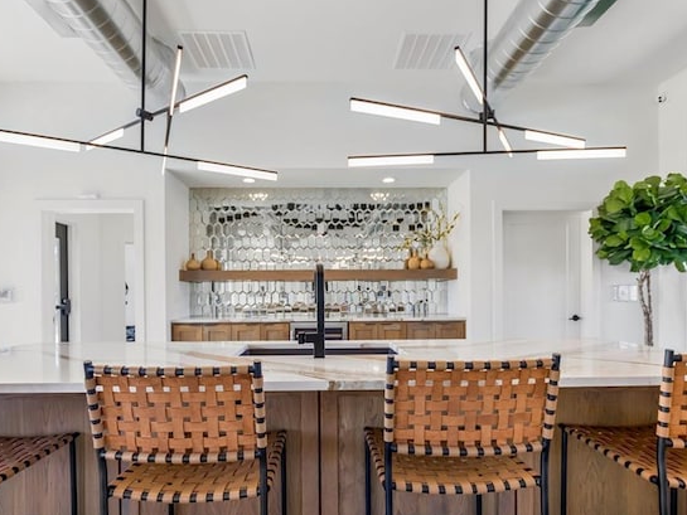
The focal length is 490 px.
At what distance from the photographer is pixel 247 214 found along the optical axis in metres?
5.27

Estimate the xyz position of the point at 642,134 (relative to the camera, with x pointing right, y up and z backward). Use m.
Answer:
(2.70, 1.12, -4.59)

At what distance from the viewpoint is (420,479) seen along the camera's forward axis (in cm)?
159

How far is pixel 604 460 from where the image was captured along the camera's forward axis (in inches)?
82.8

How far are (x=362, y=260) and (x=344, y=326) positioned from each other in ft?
3.02

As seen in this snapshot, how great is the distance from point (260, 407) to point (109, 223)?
591 cm

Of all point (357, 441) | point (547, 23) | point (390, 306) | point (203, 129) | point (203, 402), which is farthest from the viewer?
point (390, 306)

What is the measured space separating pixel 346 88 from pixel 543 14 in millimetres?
2082

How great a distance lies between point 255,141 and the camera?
4417mm

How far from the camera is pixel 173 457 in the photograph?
1.48m

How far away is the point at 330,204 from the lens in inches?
210

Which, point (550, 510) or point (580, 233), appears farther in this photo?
point (580, 233)

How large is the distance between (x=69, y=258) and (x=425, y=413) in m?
5.35

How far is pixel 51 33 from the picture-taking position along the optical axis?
3360 millimetres

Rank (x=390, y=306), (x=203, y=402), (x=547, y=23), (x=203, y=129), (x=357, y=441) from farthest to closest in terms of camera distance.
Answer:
(x=390, y=306) > (x=203, y=129) > (x=547, y=23) > (x=357, y=441) > (x=203, y=402)

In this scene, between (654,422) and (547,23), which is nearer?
(654,422)

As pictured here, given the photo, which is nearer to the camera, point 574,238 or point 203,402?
point 203,402

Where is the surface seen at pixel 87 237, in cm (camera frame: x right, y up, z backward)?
(-316, 25, -599)

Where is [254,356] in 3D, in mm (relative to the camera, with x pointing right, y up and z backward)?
(-443, -491, -2425)

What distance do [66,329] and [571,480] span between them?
18.0 ft

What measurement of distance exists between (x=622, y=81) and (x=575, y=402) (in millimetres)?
3507

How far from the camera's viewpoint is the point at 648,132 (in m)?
4.59

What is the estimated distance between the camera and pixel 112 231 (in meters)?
6.58
